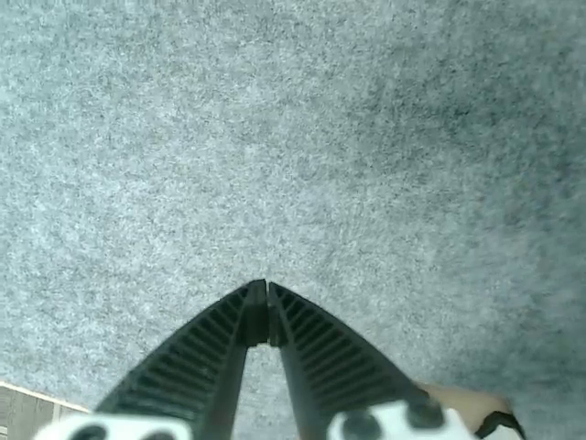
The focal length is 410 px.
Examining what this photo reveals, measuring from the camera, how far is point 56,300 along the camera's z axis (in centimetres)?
26.1

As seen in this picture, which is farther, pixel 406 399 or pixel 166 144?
pixel 166 144

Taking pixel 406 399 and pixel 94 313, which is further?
pixel 94 313

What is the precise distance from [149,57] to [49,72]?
0.193ft

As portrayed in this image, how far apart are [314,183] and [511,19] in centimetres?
12.5

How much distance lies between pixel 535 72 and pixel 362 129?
0.290 ft

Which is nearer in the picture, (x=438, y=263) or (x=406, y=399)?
(x=406, y=399)

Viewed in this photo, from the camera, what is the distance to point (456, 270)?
0.756 ft

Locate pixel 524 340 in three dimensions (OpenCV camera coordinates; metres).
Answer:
(0.133, 0.068, 0.237)

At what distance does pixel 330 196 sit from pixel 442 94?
0.254 ft

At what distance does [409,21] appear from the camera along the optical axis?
0.206m

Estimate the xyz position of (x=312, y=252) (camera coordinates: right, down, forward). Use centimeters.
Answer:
(1.2, 1.8, 23.8)

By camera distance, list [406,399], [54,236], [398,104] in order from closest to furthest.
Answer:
1. [406,399]
2. [398,104]
3. [54,236]

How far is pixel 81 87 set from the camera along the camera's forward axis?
230mm

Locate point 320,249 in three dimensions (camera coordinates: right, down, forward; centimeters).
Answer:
(1.7, 1.6, 23.7)

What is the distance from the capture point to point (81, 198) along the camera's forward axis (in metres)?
0.245

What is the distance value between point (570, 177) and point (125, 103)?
9.50 inches

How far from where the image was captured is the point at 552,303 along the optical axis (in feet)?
0.759

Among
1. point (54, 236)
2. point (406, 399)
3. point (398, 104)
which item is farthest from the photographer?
point (54, 236)

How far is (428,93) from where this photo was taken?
21.3cm

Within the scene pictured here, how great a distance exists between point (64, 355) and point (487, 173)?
0.279 metres

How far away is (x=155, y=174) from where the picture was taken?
0.237 m

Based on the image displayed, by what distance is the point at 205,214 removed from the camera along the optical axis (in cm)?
23.9
